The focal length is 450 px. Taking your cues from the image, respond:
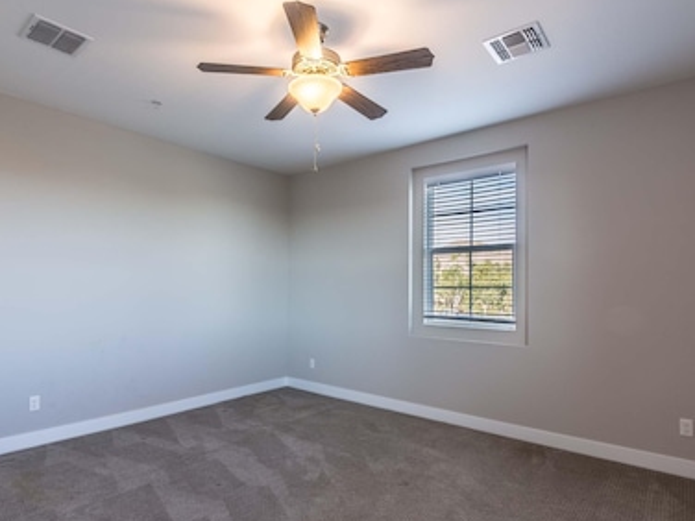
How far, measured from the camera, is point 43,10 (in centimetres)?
240

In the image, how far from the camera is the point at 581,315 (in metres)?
3.58

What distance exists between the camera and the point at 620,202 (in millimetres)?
3482

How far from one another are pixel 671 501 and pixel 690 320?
1.19 meters

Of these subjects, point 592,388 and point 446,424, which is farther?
point 446,424

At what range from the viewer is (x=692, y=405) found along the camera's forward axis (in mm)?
3109

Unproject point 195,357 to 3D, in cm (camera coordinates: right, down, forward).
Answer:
(-163, 105, 462)

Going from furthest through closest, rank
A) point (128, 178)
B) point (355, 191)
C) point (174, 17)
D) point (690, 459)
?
point (355, 191) → point (128, 178) → point (690, 459) → point (174, 17)

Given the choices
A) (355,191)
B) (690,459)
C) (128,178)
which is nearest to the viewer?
(690,459)

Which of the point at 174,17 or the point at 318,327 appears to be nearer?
the point at 174,17

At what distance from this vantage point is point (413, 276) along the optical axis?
462cm

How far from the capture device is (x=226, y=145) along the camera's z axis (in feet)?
15.0

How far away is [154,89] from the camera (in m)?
3.32

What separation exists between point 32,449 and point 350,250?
3.46m

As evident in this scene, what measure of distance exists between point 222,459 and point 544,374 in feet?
8.73

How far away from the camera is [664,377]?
3214 mm

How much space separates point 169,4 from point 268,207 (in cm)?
325

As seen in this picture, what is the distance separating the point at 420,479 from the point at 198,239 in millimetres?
3226

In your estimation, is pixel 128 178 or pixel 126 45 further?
pixel 128 178

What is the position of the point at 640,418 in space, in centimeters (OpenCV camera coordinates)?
(210, 116, 328)

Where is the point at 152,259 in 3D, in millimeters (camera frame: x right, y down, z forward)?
(-1931, 9, 4316)

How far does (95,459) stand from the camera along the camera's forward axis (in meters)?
3.17

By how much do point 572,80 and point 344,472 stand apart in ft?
10.3
